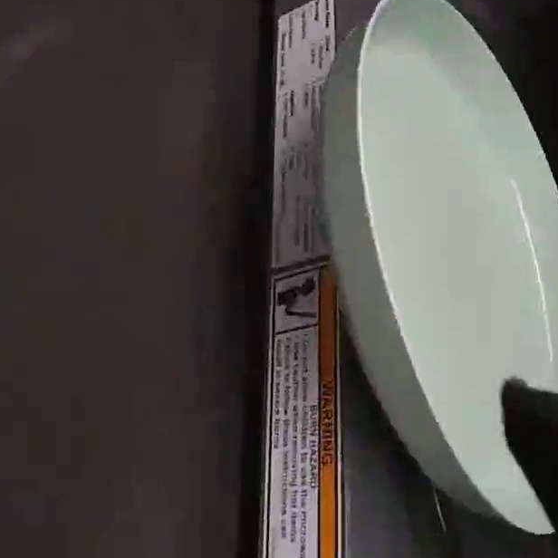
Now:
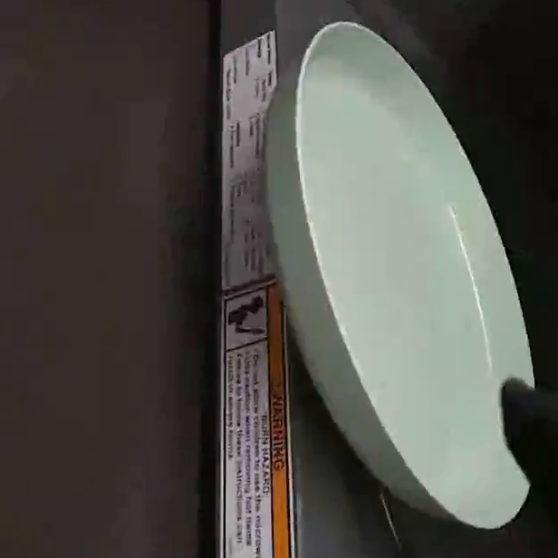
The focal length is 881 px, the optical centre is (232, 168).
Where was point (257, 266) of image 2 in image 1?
[309, 245]
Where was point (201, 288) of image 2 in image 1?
[249, 266]
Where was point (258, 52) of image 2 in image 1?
[316, 16]
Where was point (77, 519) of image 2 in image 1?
[113, 511]
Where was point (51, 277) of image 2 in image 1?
[91, 255]
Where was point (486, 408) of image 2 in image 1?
hidden
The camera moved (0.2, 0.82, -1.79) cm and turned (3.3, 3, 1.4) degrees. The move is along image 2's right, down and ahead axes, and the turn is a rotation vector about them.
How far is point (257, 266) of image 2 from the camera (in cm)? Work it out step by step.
Match in image 1: (309, 245)
Lens distortion: small
With the camera's turn undone = (309, 245) rotated by (-3.3, -3, -1.4) degrees = (266, 295)
Shift in y = 295 - 266 = 29 px
Pixels from centre = 295 - 168 = 127 px
Depth = (focal length · move down - pixels from centre · move ahead) / shift = (881 · 0.82 - 127 · (-1.79)) / 29 = (722.42 - (-227.33)) / 29 = 949.75 / 29 = 32.8 cm
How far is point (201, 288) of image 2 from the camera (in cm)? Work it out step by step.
Match in image 1: (249, 266)
Lens distortion: small
With the camera's turn undone = (249, 266) rotated by (-3.3, -3, -1.4) degrees = (206, 318)
Shift in y = 318 - 288 = 30 px
Pixels from centre = 318 - 168 = 150 px
Depth = (focal length · move down - pixels from centre · move ahead) / shift = (881 · 0.82 - 150 · (-1.79)) / 30 = (722.42 - (-268.5)) / 30 = 990.92 / 30 = 33.0 cm
